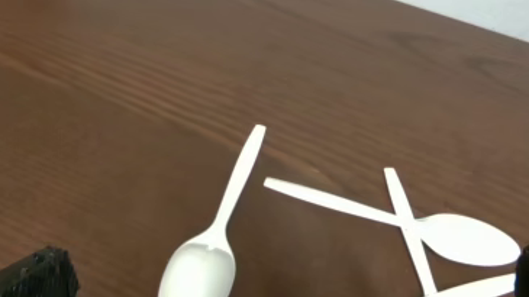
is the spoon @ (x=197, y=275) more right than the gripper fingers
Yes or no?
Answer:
No
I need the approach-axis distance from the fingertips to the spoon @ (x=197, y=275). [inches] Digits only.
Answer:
4.5
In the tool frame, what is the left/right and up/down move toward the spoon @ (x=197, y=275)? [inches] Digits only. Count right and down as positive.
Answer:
(-1.9, 4.7)
